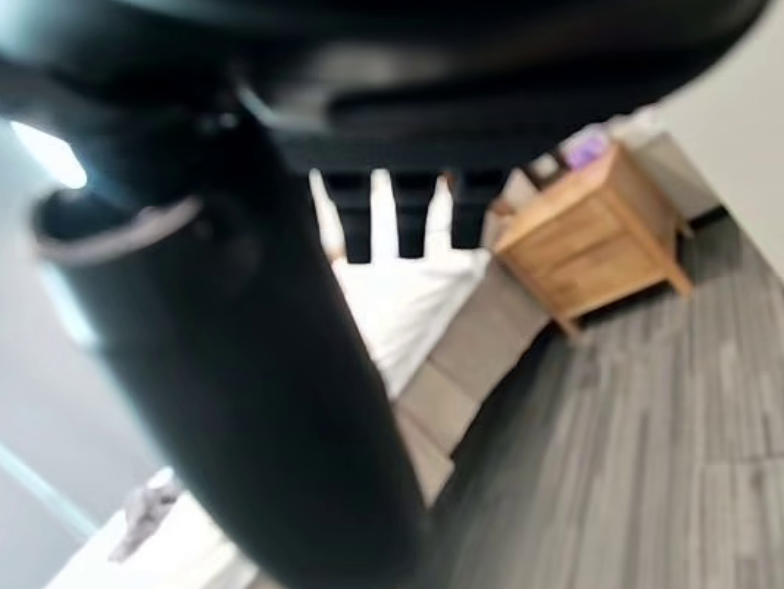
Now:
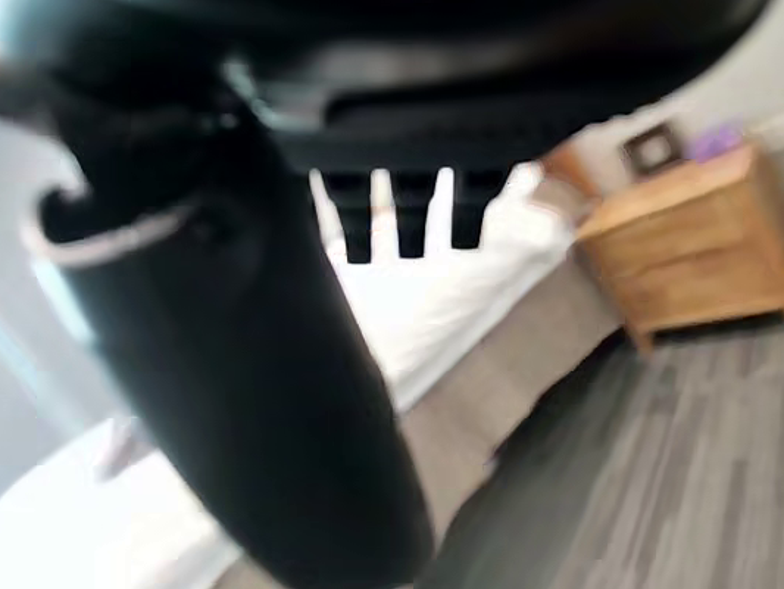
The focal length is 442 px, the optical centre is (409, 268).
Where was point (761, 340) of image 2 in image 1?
[657, 308]
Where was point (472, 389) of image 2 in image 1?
[421, 402]
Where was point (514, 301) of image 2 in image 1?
[444, 319]
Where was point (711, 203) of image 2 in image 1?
[589, 205]
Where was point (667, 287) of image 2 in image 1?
[575, 279]
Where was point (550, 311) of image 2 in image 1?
[480, 320]
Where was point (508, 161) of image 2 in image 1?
on the gripper
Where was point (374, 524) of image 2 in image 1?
on the gripper
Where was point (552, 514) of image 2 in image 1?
[514, 493]
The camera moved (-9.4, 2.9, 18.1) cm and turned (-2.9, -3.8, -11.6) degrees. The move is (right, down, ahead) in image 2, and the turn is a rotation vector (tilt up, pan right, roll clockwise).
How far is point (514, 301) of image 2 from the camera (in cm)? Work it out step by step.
In image 1: (444, 319)
Lens distortion: small
Corrected for the turn = (444, 319) rotated by (2.9, 3.8, 11.6) degrees = (464, 306)
Disparity in x = 464 - 514 = -50 px
Pixels from centre = 464 - 409 = 55 px
Depth = (focal length * move right - pixels from centre * move ahead) / disparity = (442 * (-9.4) - 55 * 18.1) / (-50) = (-4154.8 - 995.5) / (-50) = -5150.3 / (-50) = 103.0 cm
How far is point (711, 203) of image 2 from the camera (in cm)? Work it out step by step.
In image 1: (589, 205)
Lens distortion: small
Corrected for the turn = (589, 205) rotated by (2.9, 3.8, 11.6) degrees = (637, 222)
Disparity in x = 637 - 711 = -74 px
Pixels from centre = 637 - 409 = 228 px
Depth = (focal length * move right - pixels from centre * move ahead) / disparity = (442 * (-9.4) - 228 * 18.1) / (-74) = (-4154.8 - 4126.8) / (-74) = -8281.6 / (-74) = 111.9 cm
